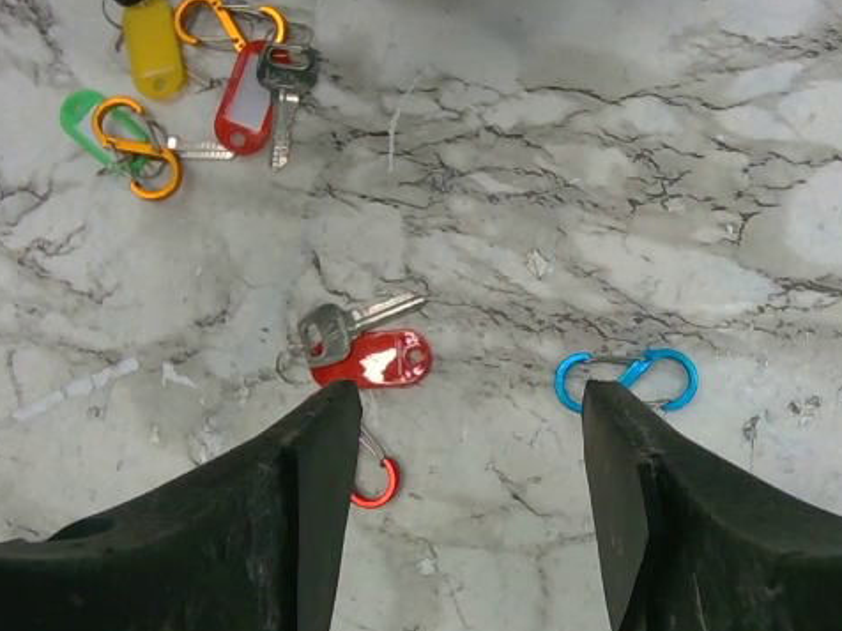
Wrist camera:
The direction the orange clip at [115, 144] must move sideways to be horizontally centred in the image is right.
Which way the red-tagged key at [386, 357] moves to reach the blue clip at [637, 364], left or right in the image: right.
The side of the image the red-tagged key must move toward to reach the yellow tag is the left.
